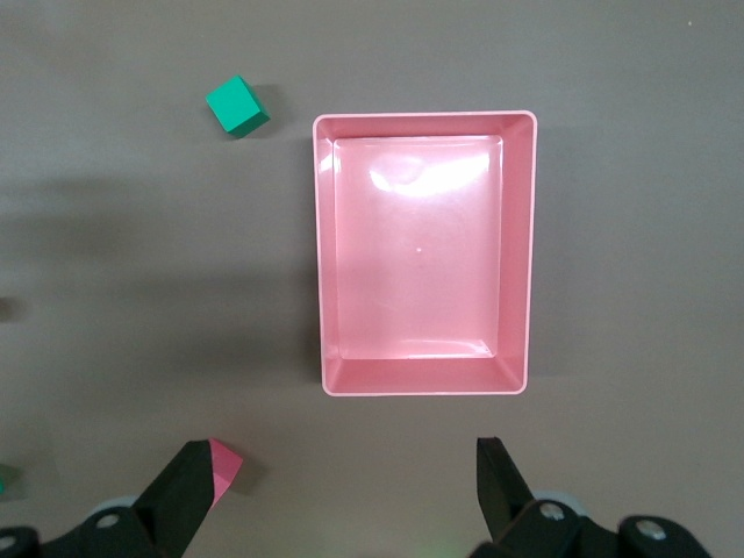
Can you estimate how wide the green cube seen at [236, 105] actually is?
5.4 cm
